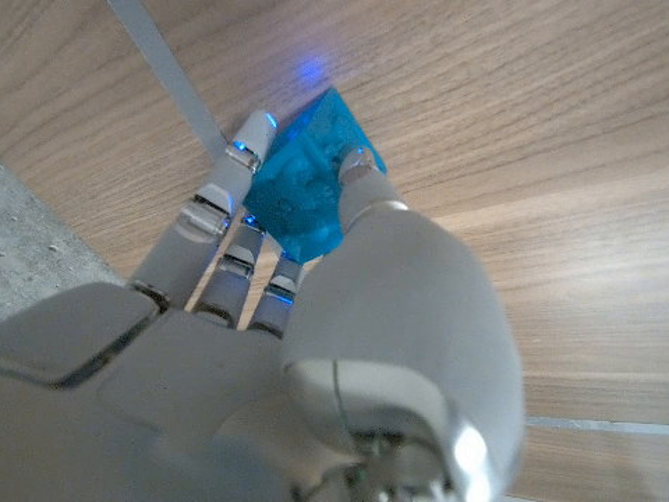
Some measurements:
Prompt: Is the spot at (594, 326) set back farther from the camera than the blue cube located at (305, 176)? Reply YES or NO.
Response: YES.

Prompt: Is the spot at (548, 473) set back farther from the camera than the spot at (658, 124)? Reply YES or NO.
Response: YES.

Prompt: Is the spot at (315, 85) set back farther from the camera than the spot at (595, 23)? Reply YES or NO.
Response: YES.

